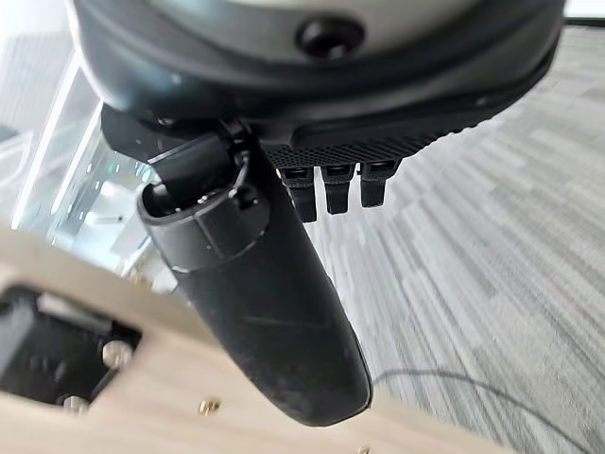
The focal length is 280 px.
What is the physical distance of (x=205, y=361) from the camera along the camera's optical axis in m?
0.111

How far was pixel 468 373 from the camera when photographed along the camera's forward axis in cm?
67.6

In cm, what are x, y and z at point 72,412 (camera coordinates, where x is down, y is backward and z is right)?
(6.6, -10.6, -8.6)

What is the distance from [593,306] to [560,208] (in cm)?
26.9

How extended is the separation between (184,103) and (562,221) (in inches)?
36.16

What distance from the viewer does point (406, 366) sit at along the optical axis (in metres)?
0.806

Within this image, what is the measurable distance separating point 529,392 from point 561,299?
21.0cm

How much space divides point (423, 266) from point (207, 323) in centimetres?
96.0

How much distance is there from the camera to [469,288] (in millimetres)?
781

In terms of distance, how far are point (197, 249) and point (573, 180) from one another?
992 mm

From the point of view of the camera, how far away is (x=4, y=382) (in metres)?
0.091

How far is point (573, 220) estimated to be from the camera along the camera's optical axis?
26.49 inches

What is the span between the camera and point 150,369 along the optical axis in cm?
10.8

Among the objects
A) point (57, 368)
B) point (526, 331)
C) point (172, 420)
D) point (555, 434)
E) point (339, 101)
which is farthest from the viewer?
point (526, 331)

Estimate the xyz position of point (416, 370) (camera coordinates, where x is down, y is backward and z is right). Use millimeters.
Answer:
(366, -779, 316)

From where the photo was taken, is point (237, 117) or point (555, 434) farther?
point (555, 434)

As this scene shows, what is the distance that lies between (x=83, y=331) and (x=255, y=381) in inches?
2.58

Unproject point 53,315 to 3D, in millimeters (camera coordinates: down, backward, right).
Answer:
(25, -89, -77)

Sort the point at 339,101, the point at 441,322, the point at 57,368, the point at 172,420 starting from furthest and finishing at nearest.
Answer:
1. the point at 441,322
2. the point at 172,420
3. the point at 57,368
4. the point at 339,101

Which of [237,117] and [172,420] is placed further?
[172,420]

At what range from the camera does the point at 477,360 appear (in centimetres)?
67.4

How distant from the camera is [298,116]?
5.0 centimetres

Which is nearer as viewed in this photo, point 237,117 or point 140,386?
point 237,117
